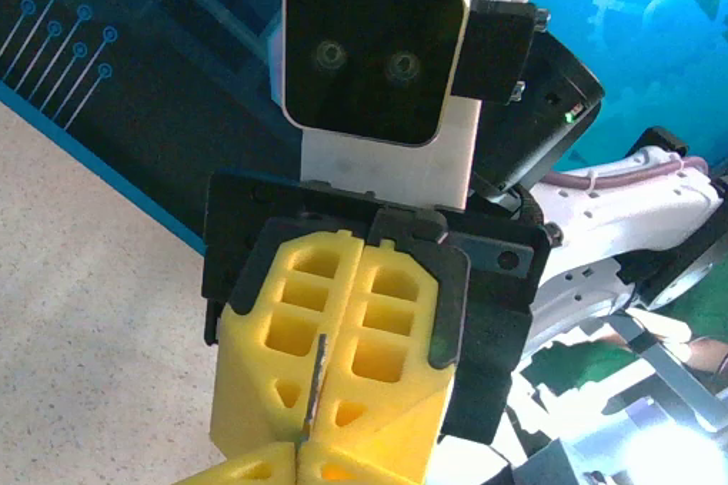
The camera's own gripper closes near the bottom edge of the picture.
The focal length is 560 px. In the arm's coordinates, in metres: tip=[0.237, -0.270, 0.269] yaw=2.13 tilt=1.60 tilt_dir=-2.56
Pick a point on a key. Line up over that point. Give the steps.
Key: pixel (316, 385)
Where the gripper would land: below the image
Gap right in the image ≈ -0.002 m
Gap up in the image ≈ 0.014 m
Image right, in the arm's axes = (cos(yaw), sin(yaw)) = (cos(2.13), sin(2.13)) = (-0.531, 0.848)
Image up, in the arm's axes = (-sin(yaw), cos(yaw)) = (-0.848, -0.531)
Move = gap right × image right + gap up × image up = -0.002 × (-0.531, 0.848) + 0.014 × (-0.848, -0.531) = (-0.011, -0.009) m
Goal = tip + move = (0.237, -0.270) + (-0.011, -0.009) = (0.226, -0.279) m
Length of the move = √((-0.011)² + (-0.009)²) = 0.014 m
Already lined up (within 0.02 m)? 0.014 < 0.02, so yes
